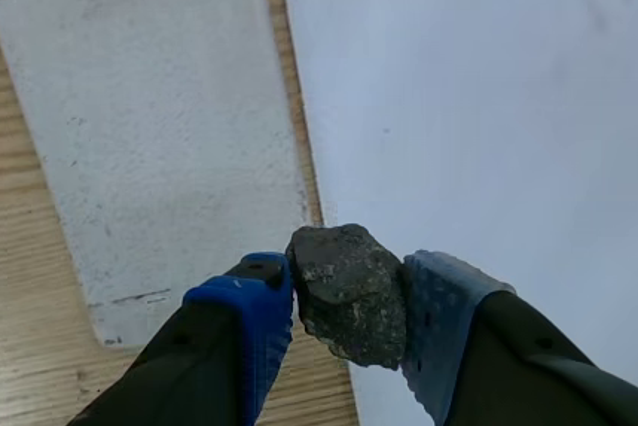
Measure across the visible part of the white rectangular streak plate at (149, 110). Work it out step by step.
True span: about 5.9 cm
Opposite edges: (36, 150), (281, 76)
Span in the image = sqrt((281 - 36)^2 + (150 - 76)^2) = 256 px
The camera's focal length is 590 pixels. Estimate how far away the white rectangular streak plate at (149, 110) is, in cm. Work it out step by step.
Distance = focal length * true span / span in the image = 590 * 5.9 / 256 = 13.6 cm
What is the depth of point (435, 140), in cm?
15.2
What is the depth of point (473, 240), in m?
0.161
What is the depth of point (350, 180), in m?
0.154
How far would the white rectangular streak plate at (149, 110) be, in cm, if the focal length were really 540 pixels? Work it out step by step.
Distance = focal length * true span / span in the image = 540 * 5.9 / 256 = 12.4 cm
